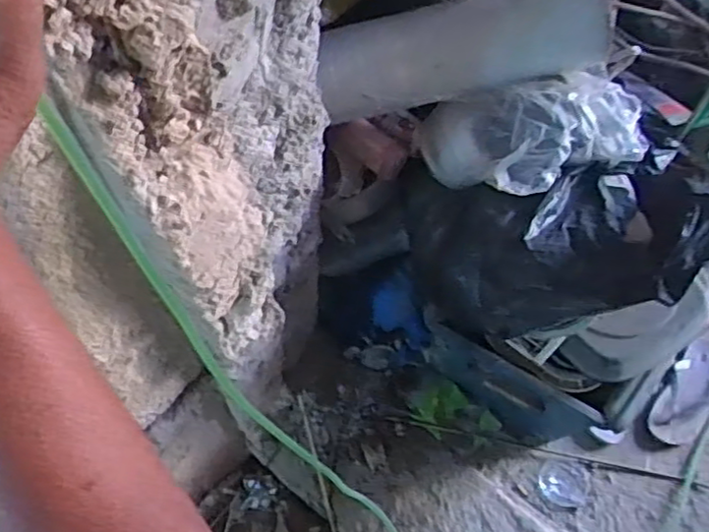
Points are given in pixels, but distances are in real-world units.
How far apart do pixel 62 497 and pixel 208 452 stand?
0.848 m

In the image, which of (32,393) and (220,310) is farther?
(220,310)

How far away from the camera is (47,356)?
297 mm

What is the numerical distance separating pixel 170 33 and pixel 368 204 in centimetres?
64.6

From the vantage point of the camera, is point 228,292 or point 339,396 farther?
point 339,396

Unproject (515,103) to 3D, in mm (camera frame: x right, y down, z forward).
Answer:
(196, -198, 830)

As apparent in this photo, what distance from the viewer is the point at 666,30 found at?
3.669ft

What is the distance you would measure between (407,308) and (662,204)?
0.502m

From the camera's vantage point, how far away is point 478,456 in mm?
1284

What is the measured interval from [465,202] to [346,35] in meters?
0.263

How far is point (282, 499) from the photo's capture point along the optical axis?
133.4 cm

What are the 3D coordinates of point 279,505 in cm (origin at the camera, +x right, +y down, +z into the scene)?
(-15.1, 48.4, 133.2)

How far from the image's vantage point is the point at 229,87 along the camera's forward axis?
55.3 cm

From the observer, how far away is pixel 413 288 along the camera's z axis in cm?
119.7

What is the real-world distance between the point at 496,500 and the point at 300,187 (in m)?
0.805

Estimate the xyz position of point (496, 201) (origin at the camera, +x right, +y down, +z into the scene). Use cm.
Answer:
(17.9, -8.2, 86.1)

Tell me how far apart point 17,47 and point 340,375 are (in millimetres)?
1146

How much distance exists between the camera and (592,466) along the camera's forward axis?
127.0cm

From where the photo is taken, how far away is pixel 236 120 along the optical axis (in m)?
0.586

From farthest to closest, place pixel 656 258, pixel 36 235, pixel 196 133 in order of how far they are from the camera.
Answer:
pixel 656 258
pixel 196 133
pixel 36 235

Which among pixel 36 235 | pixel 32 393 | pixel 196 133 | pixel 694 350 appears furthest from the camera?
pixel 694 350

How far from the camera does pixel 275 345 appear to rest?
894mm

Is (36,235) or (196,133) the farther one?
(196,133)
